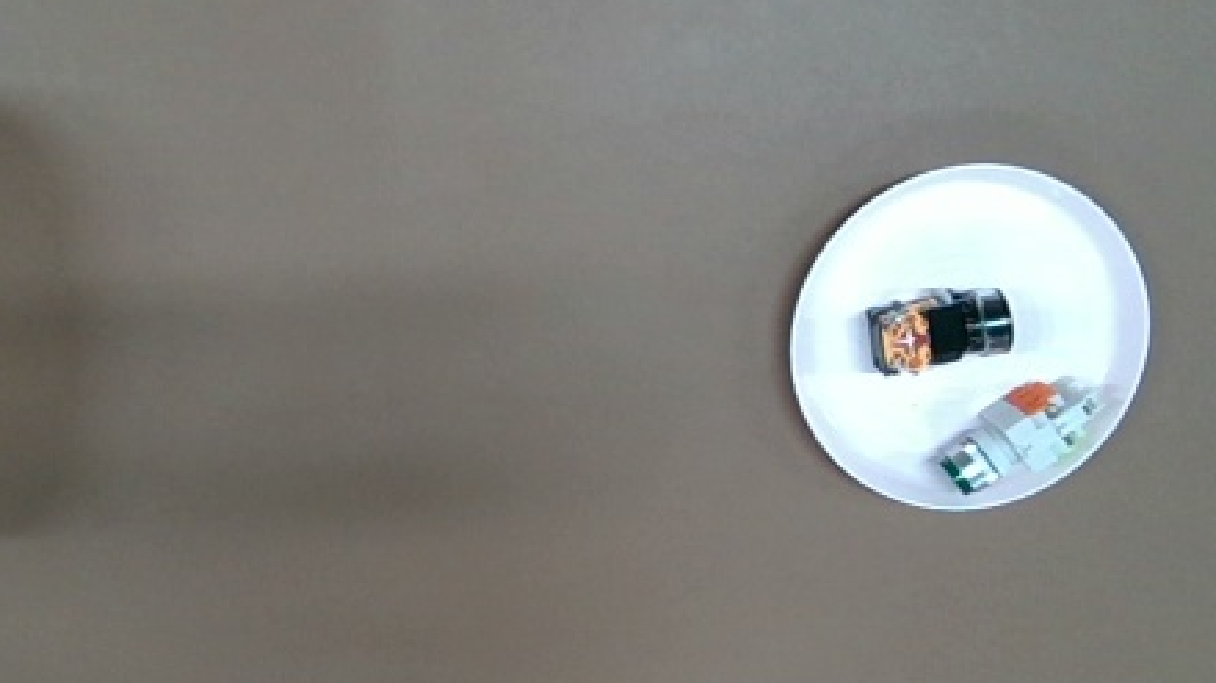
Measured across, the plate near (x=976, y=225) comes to 18.4cm.
